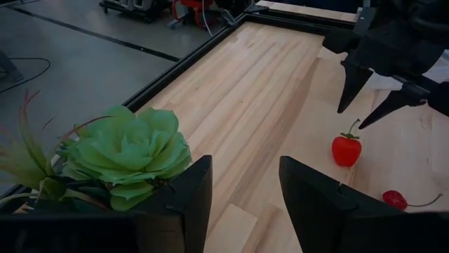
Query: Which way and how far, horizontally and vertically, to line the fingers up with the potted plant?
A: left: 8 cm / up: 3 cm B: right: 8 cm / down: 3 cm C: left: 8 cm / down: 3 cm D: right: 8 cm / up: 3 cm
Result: C: left: 8 cm / down: 3 cm
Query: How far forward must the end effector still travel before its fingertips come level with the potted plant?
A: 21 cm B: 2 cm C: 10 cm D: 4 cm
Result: D: 4 cm
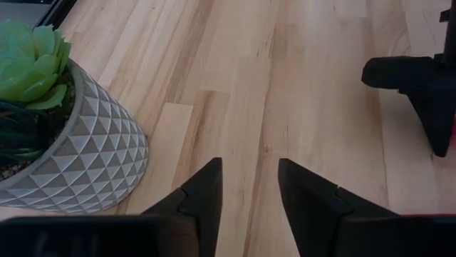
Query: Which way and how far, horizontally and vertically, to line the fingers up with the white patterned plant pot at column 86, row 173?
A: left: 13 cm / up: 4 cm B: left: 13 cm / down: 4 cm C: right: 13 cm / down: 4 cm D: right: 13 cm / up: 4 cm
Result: B: left: 13 cm / down: 4 cm
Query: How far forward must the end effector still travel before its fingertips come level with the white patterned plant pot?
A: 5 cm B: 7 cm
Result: B: 7 cm
